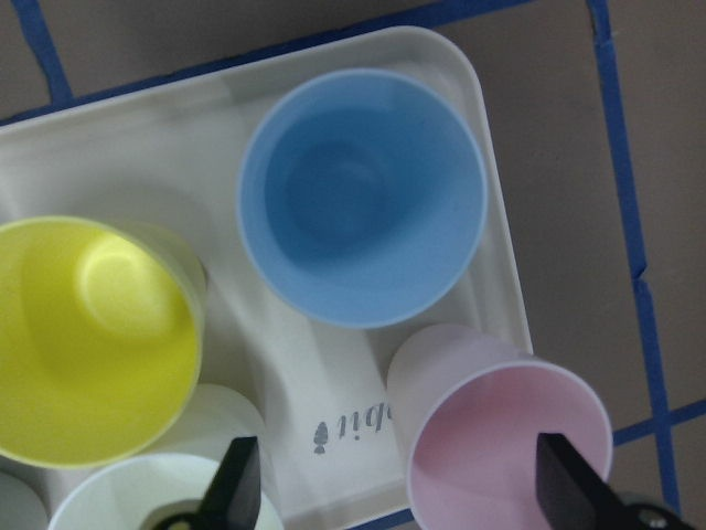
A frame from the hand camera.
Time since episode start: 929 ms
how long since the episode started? 929 ms
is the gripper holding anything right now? No, the jaws are open and apart
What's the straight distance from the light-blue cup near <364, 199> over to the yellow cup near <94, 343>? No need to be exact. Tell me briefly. Looks like 129 mm.
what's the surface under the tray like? Brownish-grey surface with blue tape lines
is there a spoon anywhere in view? No, no spoon
